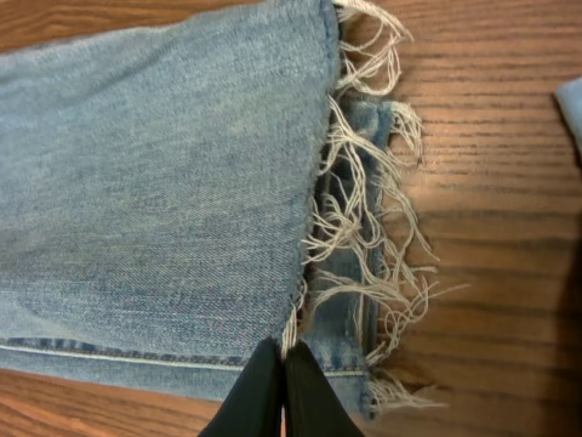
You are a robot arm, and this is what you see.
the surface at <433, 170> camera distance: 142 mm
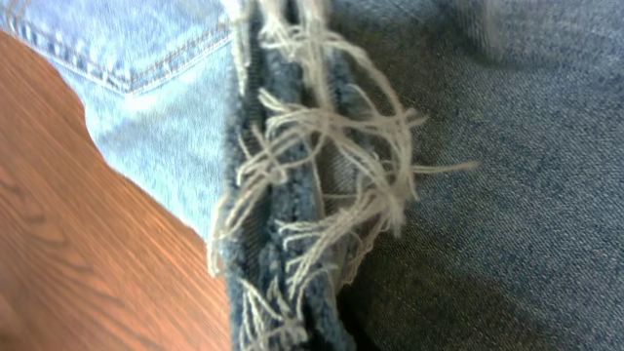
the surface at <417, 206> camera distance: 119 mm
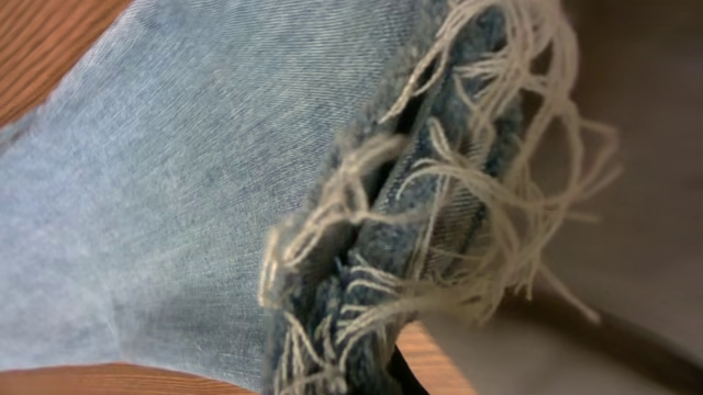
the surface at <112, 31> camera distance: 166 mm
